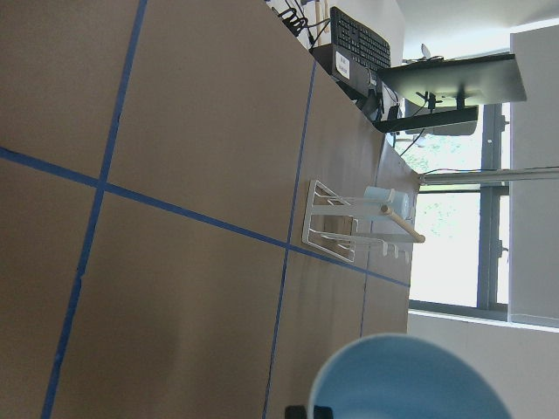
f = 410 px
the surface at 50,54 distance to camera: 40.8 cm
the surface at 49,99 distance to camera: 40.8 cm
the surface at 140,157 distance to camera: 49.8 cm
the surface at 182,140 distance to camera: 55.3 cm
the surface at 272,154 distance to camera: 72.9 cm
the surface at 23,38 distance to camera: 38.7 cm
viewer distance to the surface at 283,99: 75.7 cm
